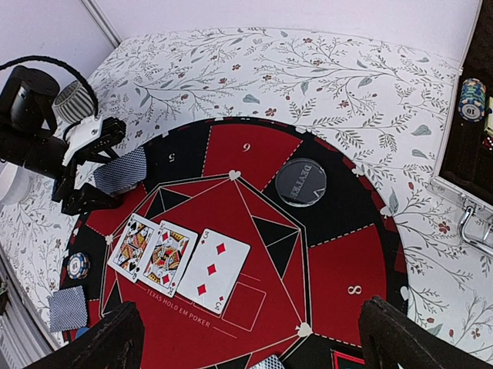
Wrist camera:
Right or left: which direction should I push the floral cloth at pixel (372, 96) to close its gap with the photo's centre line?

Left.

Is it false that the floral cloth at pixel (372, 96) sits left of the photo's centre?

Yes.

